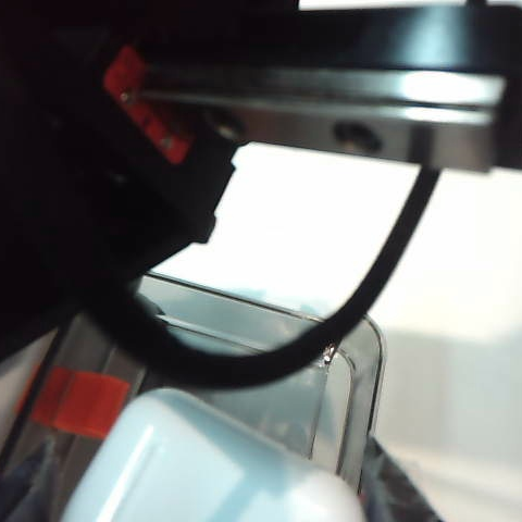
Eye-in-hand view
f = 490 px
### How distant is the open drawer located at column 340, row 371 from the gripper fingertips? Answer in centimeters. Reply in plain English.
The straight-line distance between the gripper tips and the open drawer located at column 340, row 371 is 18.4 centimetres.

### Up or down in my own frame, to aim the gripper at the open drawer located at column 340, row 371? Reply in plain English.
In the end effector's frame, the vertical direction toward the open drawer located at column 340, row 371 is down.

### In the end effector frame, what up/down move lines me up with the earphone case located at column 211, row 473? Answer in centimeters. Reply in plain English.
In the eye-in-hand camera, the up/down gap between the gripper's aim and the earphone case located at column 211, row 473 is 1.0 centimetres down.

